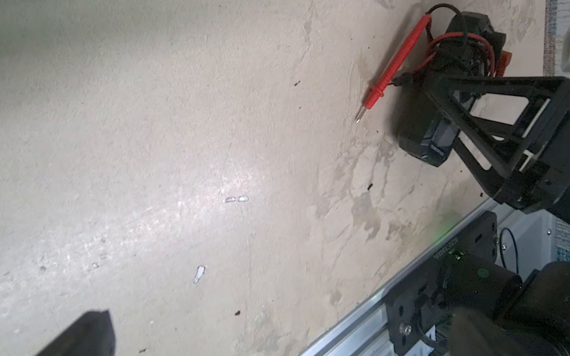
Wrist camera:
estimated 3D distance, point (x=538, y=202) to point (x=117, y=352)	27.7 cm
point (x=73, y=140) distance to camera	17.3 cm
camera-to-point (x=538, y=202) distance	24.2 cm
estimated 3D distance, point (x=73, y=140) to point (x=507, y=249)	53.2 cm
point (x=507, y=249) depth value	50.1 cm
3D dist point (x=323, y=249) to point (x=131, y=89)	18.5 cm
